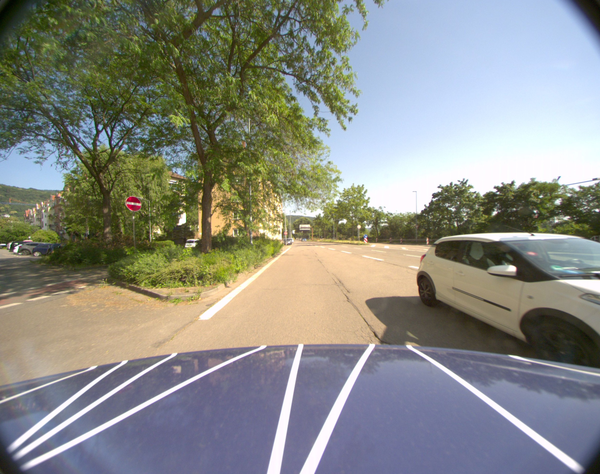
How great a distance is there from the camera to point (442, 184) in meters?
36.9

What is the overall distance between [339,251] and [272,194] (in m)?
13.4

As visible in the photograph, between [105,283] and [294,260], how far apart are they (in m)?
10.3

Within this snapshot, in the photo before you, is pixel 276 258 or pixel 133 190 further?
pixel 133 190

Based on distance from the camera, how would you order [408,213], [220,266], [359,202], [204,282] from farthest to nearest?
1. [408,213]
2. [359,202]
3. [220,266]
4. [204,282]

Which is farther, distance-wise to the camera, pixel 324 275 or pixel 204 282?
pixel 324 275

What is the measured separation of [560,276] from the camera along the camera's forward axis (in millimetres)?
3196

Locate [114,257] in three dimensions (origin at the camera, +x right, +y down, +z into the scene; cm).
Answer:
(-1049, 102, 1180)

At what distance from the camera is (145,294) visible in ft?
19.1

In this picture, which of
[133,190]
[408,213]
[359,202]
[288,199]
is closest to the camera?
[288,199]

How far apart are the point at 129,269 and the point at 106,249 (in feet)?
30.0

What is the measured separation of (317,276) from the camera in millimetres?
8783

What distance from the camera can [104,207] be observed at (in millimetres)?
14770

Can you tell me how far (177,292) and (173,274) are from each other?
20.6 inches

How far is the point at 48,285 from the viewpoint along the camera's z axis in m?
7.91

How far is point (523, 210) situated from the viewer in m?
24.2

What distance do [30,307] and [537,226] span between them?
44434 millimetres

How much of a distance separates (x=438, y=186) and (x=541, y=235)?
58.1 ft

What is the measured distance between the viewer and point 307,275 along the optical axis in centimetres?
899

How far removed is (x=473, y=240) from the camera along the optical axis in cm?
2992

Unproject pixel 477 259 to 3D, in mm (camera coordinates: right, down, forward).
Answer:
(2926, 328, 3489)

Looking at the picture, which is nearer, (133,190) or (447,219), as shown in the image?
(133,190)

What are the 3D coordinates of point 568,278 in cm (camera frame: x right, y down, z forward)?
(392, 57, 310)
